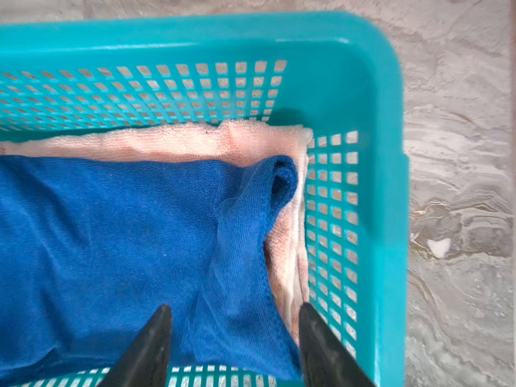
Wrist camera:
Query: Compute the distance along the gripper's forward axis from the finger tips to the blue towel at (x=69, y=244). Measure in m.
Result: 0.085 m forward.
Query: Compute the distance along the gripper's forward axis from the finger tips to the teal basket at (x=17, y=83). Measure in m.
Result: 0.086 m forward.
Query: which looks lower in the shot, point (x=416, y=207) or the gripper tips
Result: The gripper tips are lower in the shot.
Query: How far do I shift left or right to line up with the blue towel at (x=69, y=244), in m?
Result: Something like 0.128 m to the left.
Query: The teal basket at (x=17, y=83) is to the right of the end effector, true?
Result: No
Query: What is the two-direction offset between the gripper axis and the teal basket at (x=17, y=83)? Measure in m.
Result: Shift 0.124 m to the left and 0.074 m up.
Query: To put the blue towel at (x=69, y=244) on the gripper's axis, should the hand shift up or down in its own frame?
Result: In the tool frame, the vertical direction toward the blue towel at (x=69, y=244) is down.
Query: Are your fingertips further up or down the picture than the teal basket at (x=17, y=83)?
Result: The fingertips are further down in the picture.
